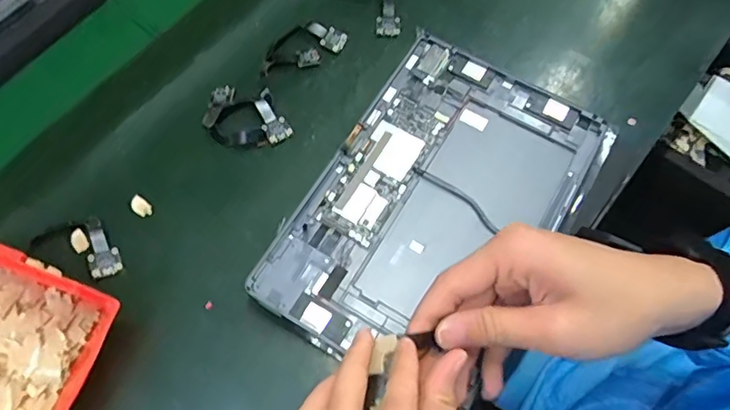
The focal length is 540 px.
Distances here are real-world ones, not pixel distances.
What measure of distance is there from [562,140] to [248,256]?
0.837 ft

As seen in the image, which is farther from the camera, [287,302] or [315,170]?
[315,170]

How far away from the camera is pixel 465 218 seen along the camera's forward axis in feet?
1.303

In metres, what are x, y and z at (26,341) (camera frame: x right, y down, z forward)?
(-0.230, 0.092, 0.369)

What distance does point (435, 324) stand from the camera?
0.294 m

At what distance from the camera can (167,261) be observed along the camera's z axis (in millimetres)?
407

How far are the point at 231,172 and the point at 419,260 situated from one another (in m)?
0.166

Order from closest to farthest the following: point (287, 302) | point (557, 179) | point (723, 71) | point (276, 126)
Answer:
point (287, 302) < point (557, 179) < point (276, 126) < point (723, 71)

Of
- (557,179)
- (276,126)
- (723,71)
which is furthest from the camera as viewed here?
(723,71)

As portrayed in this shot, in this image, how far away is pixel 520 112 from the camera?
0.430 metres

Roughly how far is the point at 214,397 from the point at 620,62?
42.2 cm

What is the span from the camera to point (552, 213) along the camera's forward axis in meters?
0.396

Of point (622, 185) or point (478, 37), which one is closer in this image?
point (622, 185)

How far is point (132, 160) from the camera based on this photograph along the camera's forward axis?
17.28 inches

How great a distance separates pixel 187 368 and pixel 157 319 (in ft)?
0.140

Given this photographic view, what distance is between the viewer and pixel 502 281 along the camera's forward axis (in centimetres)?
28.6

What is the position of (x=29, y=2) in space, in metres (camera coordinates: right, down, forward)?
(-0.294, -0.178, 0.477)

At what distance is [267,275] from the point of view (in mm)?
374

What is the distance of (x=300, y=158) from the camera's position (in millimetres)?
439

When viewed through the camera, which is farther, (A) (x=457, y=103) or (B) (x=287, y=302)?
(A) (x=457, y=103)

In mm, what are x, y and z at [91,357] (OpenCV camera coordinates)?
(-188, 104, 373)

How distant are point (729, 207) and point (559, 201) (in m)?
0.376

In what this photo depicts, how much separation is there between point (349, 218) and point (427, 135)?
0.301 feet
